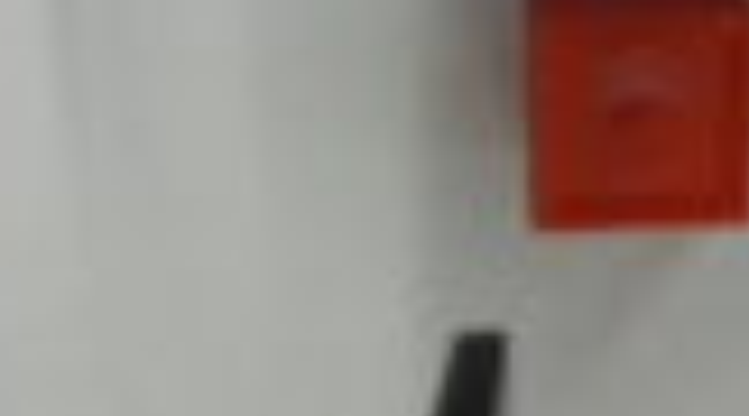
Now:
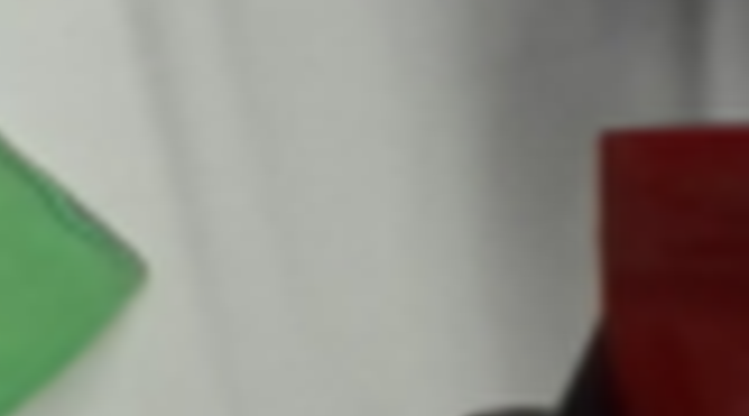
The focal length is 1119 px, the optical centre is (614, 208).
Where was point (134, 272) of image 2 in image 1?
out of view
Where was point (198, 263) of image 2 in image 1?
out of view
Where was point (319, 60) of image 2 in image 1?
out of view
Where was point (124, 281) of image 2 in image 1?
out of view
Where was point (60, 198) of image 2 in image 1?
out of view
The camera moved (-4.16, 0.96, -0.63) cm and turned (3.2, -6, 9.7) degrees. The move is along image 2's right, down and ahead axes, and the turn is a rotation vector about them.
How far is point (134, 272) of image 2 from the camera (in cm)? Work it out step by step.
In image 1: out of view, so can't triangulate
Depth by eye ≈ 33.7 cm
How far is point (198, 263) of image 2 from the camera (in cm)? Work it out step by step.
In image 1: out of view, so can't triangulate
Depth by eye ≈ 33.9 cm
